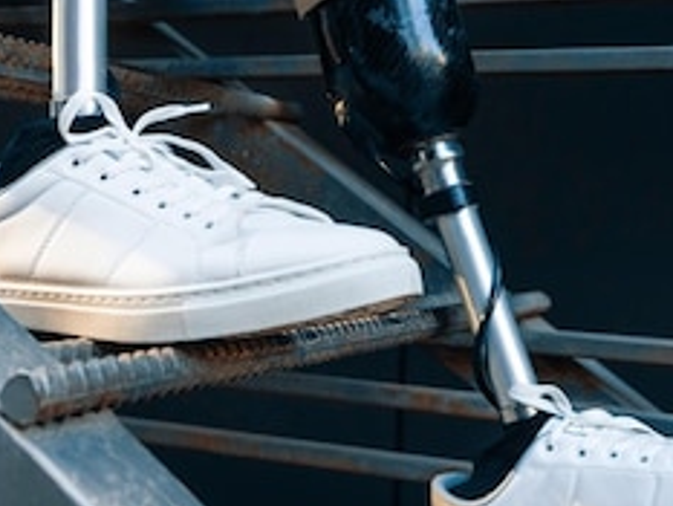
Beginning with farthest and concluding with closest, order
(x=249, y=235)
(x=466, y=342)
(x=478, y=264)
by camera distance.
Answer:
(x=466, y=342) > (x=478, y=264) > (x=249, y=235)

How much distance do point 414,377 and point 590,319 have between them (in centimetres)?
36

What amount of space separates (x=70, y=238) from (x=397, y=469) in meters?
0.90

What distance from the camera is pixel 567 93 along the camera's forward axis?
7.40ft

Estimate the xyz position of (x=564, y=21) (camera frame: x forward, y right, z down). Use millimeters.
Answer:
(2237, 412, -419)

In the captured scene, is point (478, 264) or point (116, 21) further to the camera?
point (116, 21)

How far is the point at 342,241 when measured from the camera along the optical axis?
0.91 meters

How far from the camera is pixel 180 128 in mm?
1773

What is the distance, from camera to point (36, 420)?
68 cm

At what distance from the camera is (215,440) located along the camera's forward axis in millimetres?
1797

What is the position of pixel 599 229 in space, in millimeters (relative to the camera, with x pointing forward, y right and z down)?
(2250, 475, -43)

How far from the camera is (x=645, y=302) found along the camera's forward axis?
2.21 m

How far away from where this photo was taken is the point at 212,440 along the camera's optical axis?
1.80 metres

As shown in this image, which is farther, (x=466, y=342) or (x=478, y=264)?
(x=466, y=342)

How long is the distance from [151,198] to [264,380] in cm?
77

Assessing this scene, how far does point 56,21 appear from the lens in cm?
100

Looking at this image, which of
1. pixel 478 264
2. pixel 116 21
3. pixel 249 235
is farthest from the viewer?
pixel 116 21

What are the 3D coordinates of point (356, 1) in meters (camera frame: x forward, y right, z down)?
(1.19, 0.02, -0.25)

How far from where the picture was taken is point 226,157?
1764mm

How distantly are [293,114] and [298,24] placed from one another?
28.3 inches

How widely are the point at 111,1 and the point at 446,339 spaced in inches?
33.0

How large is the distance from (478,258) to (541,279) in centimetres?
111
